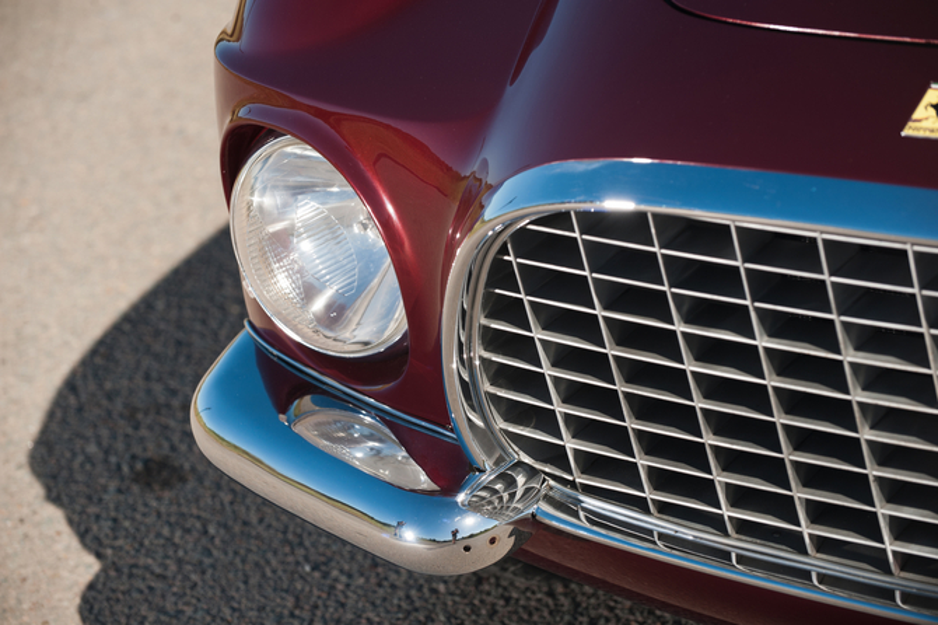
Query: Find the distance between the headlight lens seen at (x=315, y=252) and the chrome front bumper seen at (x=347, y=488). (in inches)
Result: The distance from the headlight lens seen at (x=315, y=252) to the chrome front bumper seen at (x=347, y=488) is 7.2 inches.
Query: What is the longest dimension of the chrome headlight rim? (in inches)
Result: The estimated length of the chrome headlight rim is 6.8 inches.
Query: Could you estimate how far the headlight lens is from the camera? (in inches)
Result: From the viewpoint of this photo, the headlight lens is 39.3 inches away.
